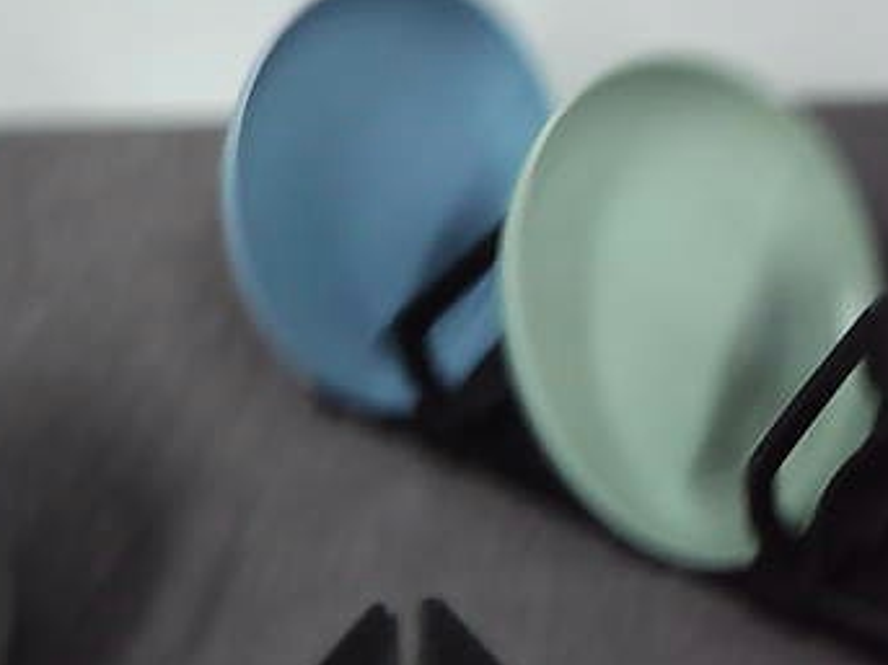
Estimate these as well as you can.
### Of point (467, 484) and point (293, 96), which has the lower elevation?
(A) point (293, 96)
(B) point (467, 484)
(B)

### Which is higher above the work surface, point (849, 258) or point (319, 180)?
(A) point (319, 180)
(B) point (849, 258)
(A)

